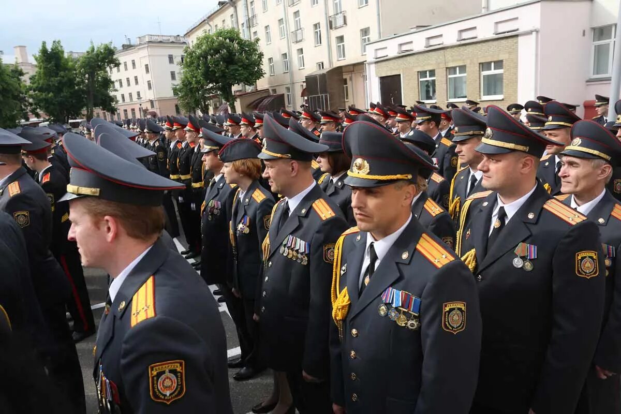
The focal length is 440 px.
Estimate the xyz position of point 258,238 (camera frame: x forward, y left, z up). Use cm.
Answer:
(391, 46, -28)

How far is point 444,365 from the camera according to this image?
1908mm

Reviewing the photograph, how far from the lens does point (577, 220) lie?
2299 mm

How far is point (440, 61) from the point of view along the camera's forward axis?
62.6 feet

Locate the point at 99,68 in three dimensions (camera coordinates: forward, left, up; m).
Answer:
(32.41, 15.41, 10.15)

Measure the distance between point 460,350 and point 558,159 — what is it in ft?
13.8

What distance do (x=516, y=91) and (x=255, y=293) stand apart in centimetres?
1540

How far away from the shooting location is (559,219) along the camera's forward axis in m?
2.37

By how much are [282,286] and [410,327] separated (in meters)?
1.26

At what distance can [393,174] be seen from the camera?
2129 mm

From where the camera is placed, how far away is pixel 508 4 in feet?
63.5

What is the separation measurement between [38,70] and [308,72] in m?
18.4

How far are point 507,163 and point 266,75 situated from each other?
37.3 metres

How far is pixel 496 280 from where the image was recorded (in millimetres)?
2467

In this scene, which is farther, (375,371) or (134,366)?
(375,371)

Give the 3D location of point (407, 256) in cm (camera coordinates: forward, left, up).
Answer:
(208, -45, -23)

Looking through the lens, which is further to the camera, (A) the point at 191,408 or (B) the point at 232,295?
(B) the point at 232,295

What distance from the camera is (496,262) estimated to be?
98.3 inches

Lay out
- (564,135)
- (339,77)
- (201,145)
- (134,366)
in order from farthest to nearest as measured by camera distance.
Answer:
(339,77), (201,145), (564,135), (134,366)

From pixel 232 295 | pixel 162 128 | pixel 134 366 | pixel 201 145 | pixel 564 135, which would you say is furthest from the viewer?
pixel 162 128

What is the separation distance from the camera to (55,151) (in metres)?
8.87

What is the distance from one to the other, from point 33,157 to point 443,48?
17.2 m

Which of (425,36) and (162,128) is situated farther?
(425,36)
